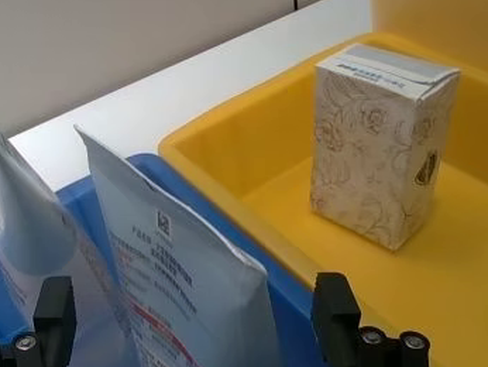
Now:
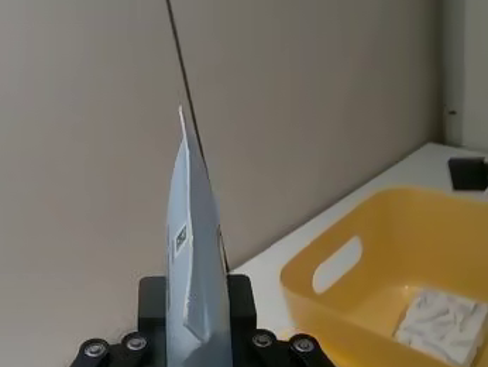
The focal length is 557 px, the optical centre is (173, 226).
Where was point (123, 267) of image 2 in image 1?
out of view
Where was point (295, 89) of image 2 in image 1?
out of view
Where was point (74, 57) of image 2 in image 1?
out of view
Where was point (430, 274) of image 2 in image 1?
out of view
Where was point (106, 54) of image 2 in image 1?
out of view
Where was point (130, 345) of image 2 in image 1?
on the gripper
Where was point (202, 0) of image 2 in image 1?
out of view
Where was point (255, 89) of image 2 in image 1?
out of view
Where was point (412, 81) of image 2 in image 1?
out of view
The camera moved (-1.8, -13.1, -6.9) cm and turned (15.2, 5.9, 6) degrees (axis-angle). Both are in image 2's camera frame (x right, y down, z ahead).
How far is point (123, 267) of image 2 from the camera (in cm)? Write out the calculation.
Same point in image 1: out of view, so can't triangulate
Depth ~ 59.9 cm
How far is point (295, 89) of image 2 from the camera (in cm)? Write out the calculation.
Same point in image 1: out of view, so can't triangulate
Depth ~ 66.0 cm
